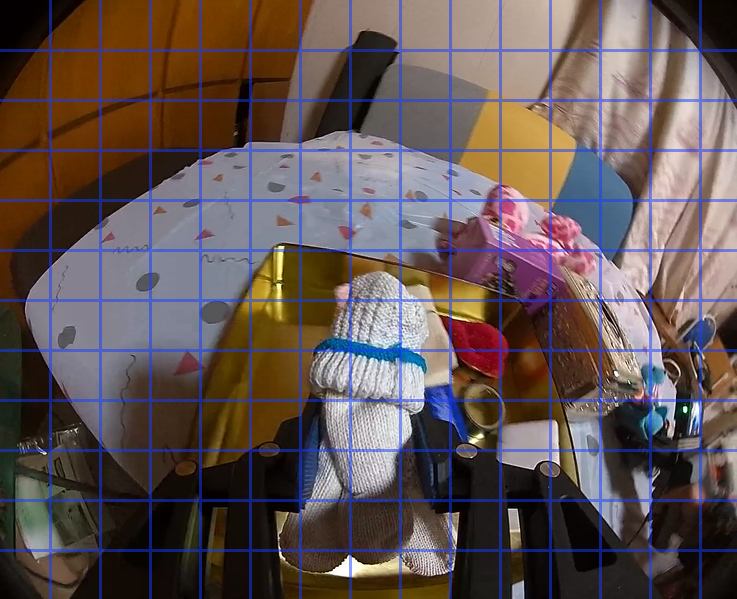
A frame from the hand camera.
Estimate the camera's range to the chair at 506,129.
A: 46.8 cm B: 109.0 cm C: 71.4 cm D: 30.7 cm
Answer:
C
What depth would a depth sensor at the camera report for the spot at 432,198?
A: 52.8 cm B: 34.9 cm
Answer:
A
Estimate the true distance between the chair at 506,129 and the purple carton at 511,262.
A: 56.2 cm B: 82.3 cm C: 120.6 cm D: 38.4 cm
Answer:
B
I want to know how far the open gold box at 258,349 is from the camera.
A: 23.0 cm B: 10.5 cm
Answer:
A
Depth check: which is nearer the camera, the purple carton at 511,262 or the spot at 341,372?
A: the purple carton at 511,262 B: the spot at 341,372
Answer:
B
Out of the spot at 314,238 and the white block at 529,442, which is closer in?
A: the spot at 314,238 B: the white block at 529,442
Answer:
B
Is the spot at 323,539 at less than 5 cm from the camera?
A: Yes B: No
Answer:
B
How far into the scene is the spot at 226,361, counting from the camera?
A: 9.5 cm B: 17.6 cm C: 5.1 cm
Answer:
B
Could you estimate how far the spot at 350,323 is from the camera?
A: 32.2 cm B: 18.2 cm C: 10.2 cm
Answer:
C
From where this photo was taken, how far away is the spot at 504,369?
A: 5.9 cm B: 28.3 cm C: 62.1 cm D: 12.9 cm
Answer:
B
